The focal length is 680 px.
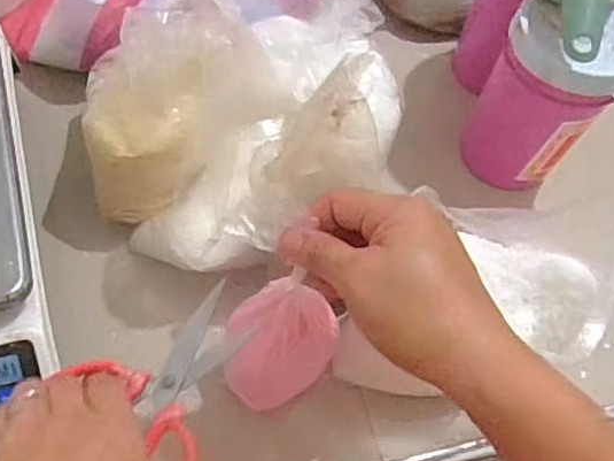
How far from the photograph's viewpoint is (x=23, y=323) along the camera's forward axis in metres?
0.381

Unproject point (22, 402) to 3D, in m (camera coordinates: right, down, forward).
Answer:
(-0.135, 0.082, 0.318)

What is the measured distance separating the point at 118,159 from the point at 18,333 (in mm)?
130

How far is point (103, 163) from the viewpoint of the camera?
44.6cm

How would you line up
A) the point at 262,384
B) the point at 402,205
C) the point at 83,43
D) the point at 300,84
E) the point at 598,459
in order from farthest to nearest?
the point at 83,43 → the point at 300,84 → the point at 262,384 → the point at 402,205 → the point at 598,459

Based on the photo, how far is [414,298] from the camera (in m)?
0.290

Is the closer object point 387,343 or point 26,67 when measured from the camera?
point 387,343

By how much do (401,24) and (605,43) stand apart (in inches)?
8.33

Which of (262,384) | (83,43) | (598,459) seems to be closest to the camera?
(598,459)

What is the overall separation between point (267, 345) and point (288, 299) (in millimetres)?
39

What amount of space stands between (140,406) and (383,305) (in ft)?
0.477

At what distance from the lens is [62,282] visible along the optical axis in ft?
1.540

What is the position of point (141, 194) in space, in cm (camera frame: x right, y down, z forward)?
(-11.5, -2.5, 46.9)

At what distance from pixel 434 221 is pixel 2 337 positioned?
0.247 m

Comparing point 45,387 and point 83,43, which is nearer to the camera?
point 45,387

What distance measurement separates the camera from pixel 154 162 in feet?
1.491

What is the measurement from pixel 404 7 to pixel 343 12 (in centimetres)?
15.4

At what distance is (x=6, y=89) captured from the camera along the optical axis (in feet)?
1.456

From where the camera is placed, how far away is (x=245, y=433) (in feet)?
1.465

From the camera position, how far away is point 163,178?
18.25 inches

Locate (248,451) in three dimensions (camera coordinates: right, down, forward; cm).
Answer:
(-3.8, 14.4, 44.2)

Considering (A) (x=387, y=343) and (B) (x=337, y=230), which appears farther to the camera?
(B) (x=337, y=230)

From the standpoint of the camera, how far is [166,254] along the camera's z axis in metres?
0.470
